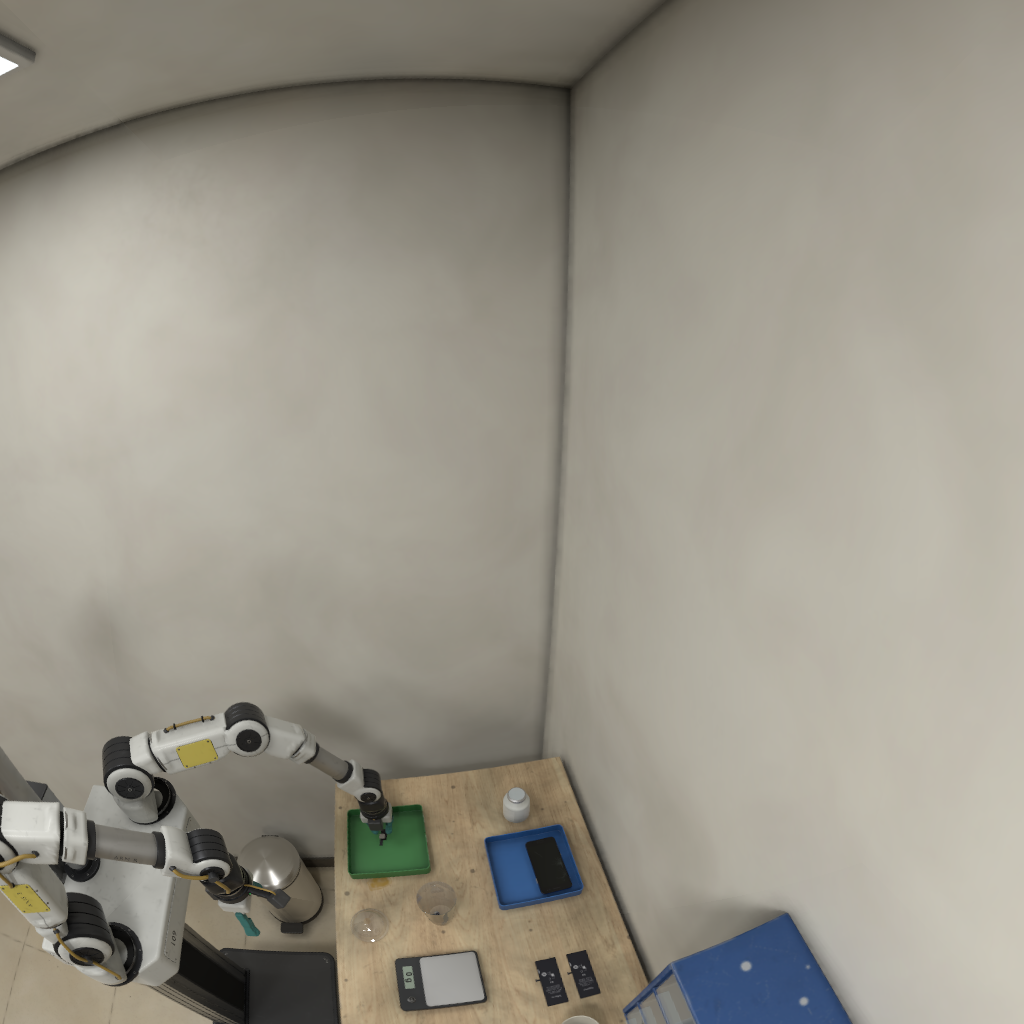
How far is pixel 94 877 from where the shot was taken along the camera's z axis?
56.6 centimetres

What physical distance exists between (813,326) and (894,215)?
0.453 feet

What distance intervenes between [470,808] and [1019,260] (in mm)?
1463

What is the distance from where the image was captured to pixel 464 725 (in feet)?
5.016

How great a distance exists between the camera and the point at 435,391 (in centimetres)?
109.4

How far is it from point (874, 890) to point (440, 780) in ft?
3.914

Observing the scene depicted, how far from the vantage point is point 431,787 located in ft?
4.184

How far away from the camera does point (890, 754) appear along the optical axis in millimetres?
328

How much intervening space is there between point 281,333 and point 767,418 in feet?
3.045

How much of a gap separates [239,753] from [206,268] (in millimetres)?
974

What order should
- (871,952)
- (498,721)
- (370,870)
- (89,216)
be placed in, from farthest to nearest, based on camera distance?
(498,721)
(370,870)
(89,216)
(871,952)

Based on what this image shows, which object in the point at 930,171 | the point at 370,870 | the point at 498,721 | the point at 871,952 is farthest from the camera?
the point at 498,721

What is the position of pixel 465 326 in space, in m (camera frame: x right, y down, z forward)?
(-0.099, -0.393, 1.049)

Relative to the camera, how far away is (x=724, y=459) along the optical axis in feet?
1.900

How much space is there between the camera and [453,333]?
3.444ft

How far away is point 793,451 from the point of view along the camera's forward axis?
0.457 metres

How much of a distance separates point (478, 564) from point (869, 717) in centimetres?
102.0

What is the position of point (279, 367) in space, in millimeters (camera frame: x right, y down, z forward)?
(-492, -306, 995)

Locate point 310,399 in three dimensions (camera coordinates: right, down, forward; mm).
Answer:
(-433, -241, 1039)

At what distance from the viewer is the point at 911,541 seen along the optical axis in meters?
0.321

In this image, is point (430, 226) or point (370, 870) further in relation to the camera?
point (370, 870)

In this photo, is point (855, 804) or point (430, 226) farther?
point (430, 226)

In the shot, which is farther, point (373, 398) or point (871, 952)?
point (373, 398)
